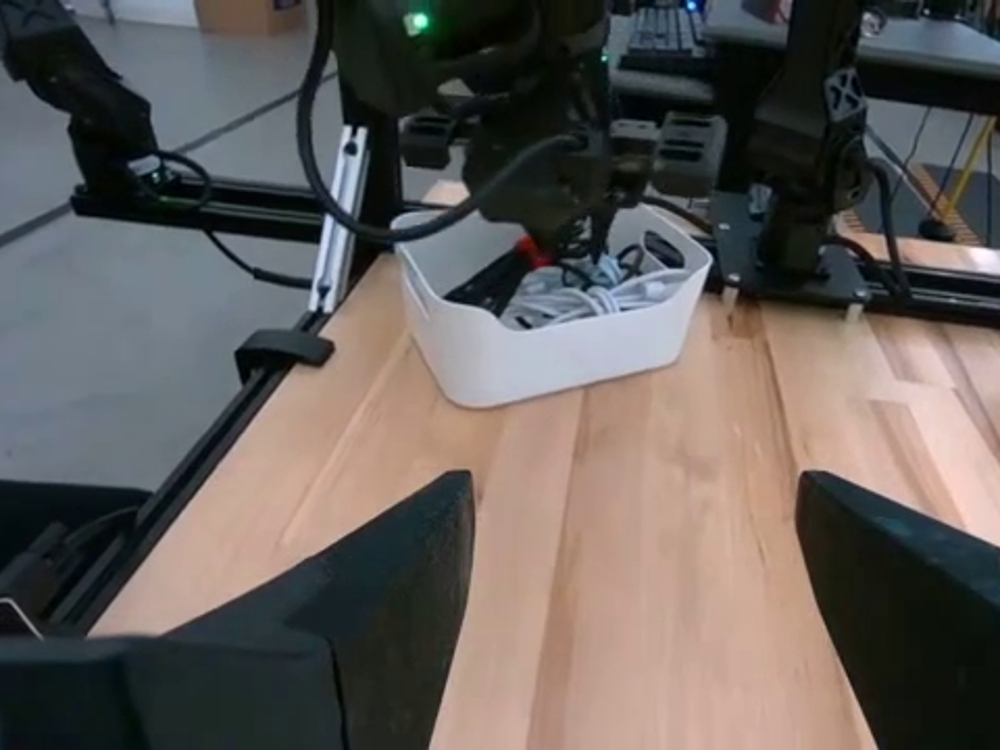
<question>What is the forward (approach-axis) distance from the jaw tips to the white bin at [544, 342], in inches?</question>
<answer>about 12.1 in</answer>
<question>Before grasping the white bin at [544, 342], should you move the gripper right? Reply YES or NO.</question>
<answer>NO</answer>
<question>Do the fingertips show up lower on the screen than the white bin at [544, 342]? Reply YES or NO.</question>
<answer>YES</answer>
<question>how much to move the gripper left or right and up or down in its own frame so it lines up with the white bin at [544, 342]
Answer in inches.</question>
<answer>left: 1.3 in; down: 2.8 in</answer>
